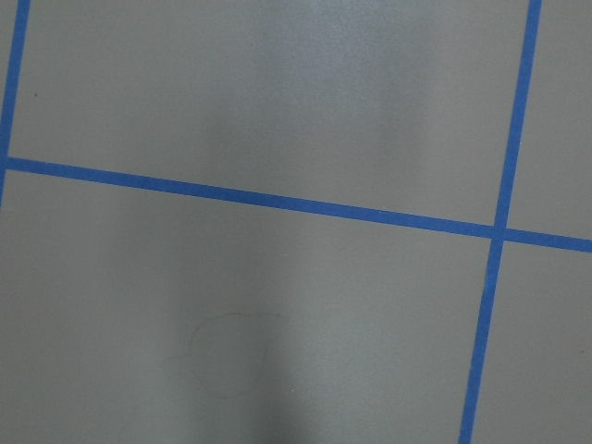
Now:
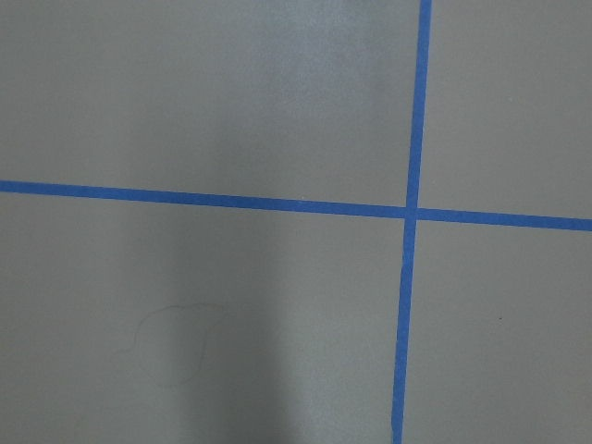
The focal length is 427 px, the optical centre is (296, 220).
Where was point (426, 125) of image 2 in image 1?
[524, 139]
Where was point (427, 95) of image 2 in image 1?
[528, 106]
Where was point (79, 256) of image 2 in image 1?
[136, 252]
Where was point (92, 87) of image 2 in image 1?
[162, 69]
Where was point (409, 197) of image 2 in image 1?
[498, 216]
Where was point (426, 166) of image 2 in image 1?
[520, 183]
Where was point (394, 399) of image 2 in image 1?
[462, 428]
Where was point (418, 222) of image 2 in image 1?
[505, 243]
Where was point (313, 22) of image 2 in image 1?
[410, 15]
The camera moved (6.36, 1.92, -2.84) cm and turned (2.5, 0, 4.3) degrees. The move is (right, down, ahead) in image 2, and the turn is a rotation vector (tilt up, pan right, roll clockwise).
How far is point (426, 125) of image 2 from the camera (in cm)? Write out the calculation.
In image 1: (524, 139)
Lens distortion: small
With the camera's turn undone = (524, 139) rotated by (-2.5, 0, -4.3) degrees = (516, 141)
Disparity in x = 516 - 426 = 90 px
Pixels from centre = 516 - 296 = 220 px
Depth = (focal length · move right - pixels from centre · move ahead) / disparity = (427 · 6.36 - 220 · (-2.84)) / 90 = (2715.72 - (-624.8)) / 90 = 3340.52 / 90 = 37.1 cm
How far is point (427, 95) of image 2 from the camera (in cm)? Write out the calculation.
In image 1: (528, 106)
Lens distortion: small
With the camera's turn undone = (528, 106) rotated by (-2.5, 0, -4.3) degrees = (517, 109)
Disparity in x = 517 - 427 = 90 px
Pixels from centre = 517 - 296 = 221 px
Depth = (focal length · move right - pixels from centre · move ahead) / disparity = (427 · 6.36 - 221 · (-2.84)) / 90 = (2715.72 - (-627.64)) / 90 = 3343.36 / 90 = 37.1 cm
